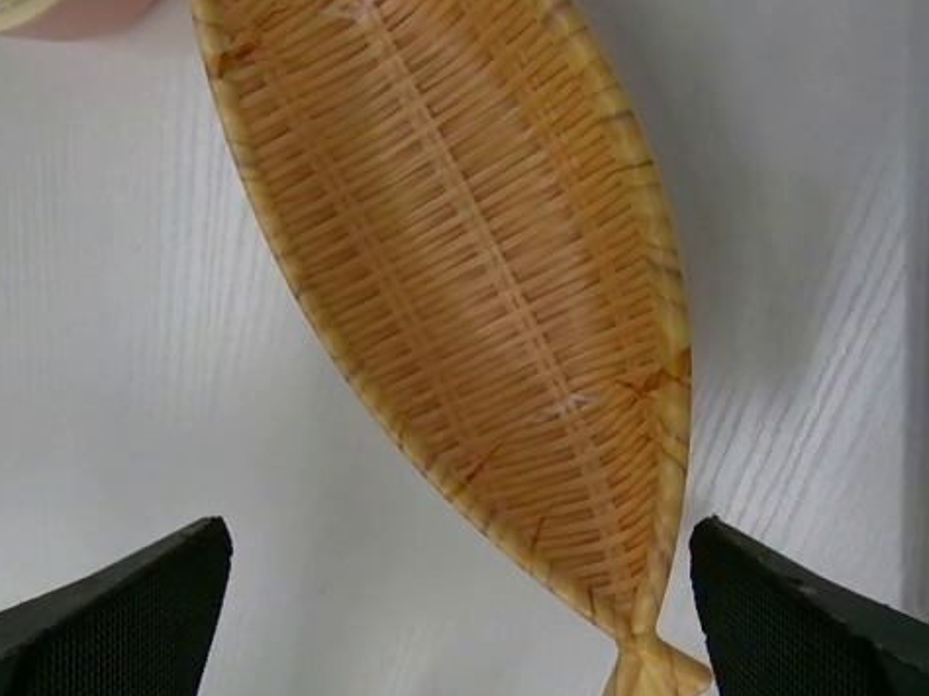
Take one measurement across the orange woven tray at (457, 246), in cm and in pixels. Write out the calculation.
Actual size ≈ 10.2 cm
Edge pixels: (339, 367), (674, 228)
Size in the image = √((674 - 339)² + (367 - 228)²) = 363 px
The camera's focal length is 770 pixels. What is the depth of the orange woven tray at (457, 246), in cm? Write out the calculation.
Distance = focal length × actual size / size in the image = 770 × 10.2 / 363 = 21.6 cm
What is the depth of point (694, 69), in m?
0.203
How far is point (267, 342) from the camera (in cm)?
26.9
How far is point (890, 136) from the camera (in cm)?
19.5
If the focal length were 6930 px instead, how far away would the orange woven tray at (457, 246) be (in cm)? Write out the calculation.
Distance = focal length × actual size / size in the image = 6930 × 10.2 / 363 = 194.7 cm
